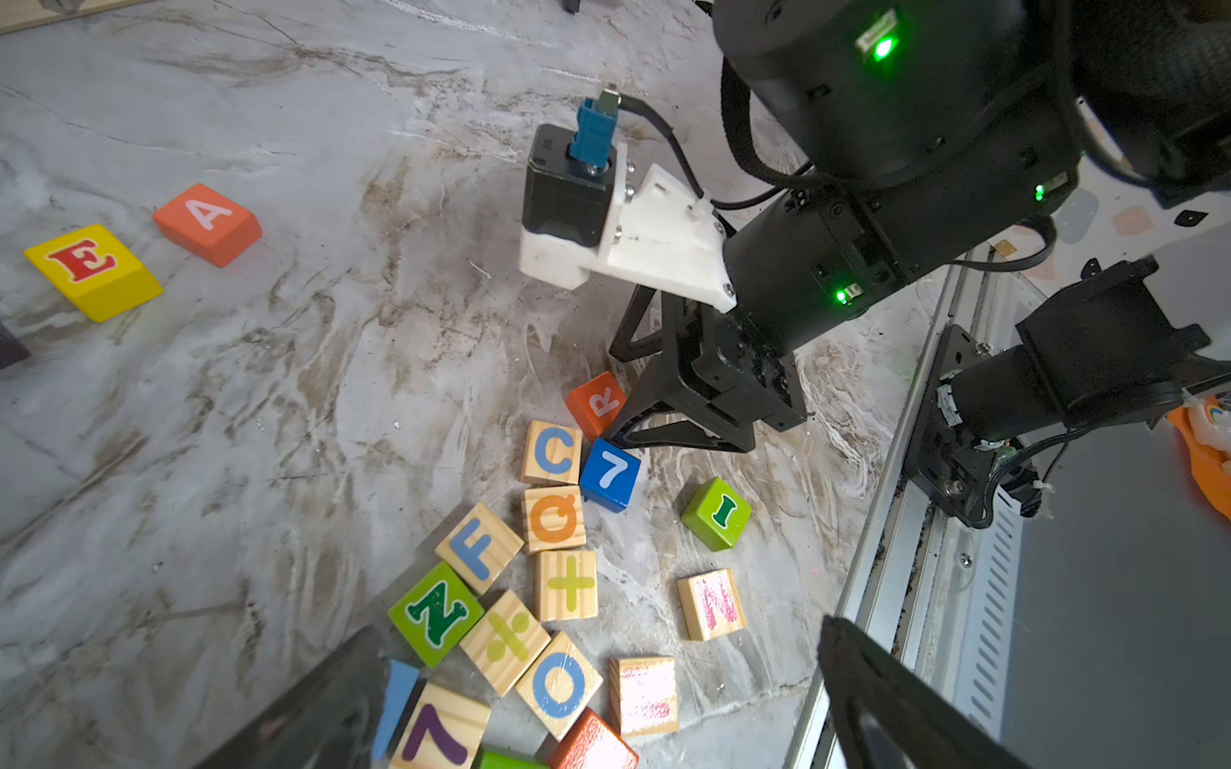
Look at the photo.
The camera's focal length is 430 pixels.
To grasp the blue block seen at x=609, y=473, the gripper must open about 2.9 cm.
